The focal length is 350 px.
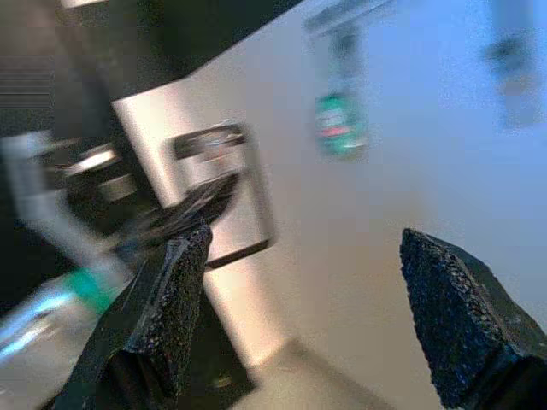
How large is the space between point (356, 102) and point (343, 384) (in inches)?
27.91

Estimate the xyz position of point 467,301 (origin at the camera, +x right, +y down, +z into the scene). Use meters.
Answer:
(0.043, 0.022, 0.076)

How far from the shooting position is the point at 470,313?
0.075m

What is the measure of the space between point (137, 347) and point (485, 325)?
0.233ft

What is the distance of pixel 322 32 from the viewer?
468 millimetres

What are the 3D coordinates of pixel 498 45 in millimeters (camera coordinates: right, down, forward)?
(205, -141, 313)

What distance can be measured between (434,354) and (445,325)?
0.035ft

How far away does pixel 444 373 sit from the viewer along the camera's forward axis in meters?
0.082

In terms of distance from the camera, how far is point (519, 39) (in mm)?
299

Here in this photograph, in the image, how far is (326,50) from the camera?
0.472 metres

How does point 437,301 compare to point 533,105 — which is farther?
point 533,105

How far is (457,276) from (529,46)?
0.313 meters

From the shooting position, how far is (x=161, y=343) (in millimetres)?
72

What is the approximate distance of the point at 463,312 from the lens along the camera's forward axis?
0.252 ft

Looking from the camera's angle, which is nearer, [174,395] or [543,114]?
[174,395]

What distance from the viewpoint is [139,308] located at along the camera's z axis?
0.246 feet

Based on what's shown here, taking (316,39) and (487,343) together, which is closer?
(487,343)

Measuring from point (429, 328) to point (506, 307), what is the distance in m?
0.021

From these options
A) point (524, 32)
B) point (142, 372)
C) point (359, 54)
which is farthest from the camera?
point (359, 54)

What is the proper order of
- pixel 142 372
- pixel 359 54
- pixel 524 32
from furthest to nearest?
pixel 359 54, pixel 524 32, pixel 142 372

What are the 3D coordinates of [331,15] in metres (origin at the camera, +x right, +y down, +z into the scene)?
(0.075, -0.242, 0.449)

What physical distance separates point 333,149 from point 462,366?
18.52 inches

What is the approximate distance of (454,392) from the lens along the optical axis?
7.9cm
